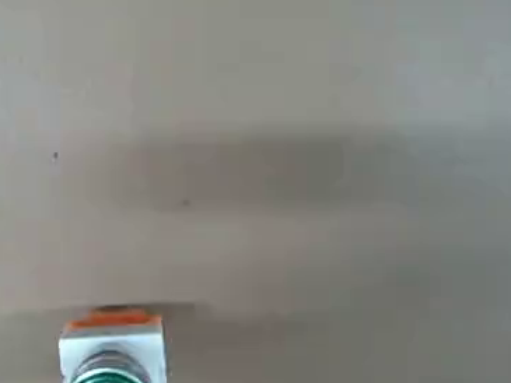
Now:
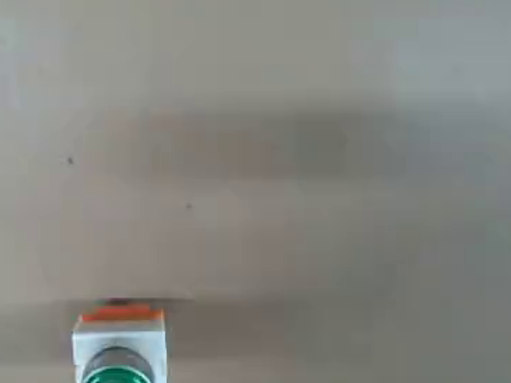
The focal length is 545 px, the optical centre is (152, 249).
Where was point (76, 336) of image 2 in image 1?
[64, 341]
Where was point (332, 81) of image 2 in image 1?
[335, 70]
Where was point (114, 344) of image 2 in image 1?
[106, 348]
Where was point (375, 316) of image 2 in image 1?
[390, 323]
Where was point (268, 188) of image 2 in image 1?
[270, 184]
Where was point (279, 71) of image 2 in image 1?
[278, 60]
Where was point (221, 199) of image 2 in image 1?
[220, 197]
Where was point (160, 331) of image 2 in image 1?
[157, 334]
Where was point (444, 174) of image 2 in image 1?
[459, 166]
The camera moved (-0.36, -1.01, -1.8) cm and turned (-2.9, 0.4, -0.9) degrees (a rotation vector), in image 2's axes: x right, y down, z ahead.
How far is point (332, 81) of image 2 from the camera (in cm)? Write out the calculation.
In image 1: (335, 70)
Lens distortion: small
With the camera's turn undone = (335, 70) rotated by (2.9, -0.4, 0.9) degrees = (337, 42)
Shift in y = 42 - 81 = -39 px
Pixels from centre = 42 - 249 = -207 px
Depth = (focal length * move down - pixels from centre * move ahead) / shift = (545 * (-1.01) - (-207) * (-1.8)) / (-39) = (-550.45 - 372.6) / (-39) = -923.05 / (-39) = 23.7 cm
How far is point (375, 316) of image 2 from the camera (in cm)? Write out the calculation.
In image 1: (390, 323)
Lens distortion: small
With the camera's turn undone = (390, 323) rotated by (2.9, -0.4, 0.9) degrees = (383, 299)
Shift in y = 299 - 316 = -17 px
Pixels from centre = 299 - 249 = 50 px
Depth = (focal length * move down - pixels from centre * move ahead) / shift = (545 * (-1.01) - 50 * (-1.8)) / (-17) = (-550.45 - (-90)) / (-17) = -460.45 / (-17) = 27.1 cm
